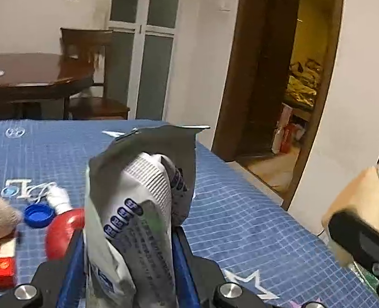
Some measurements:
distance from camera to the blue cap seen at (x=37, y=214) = 328 mm
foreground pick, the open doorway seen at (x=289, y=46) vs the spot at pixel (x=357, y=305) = the spot at pixel (x=357, y=305)
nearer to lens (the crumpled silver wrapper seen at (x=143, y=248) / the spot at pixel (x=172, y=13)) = the crumpled silver wrapper seen at (x=143, y=248)
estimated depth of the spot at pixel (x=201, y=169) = 553 mm
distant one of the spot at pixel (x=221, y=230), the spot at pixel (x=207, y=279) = the spot at pixel (x=221, y=230)
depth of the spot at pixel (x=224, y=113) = 2296 mm
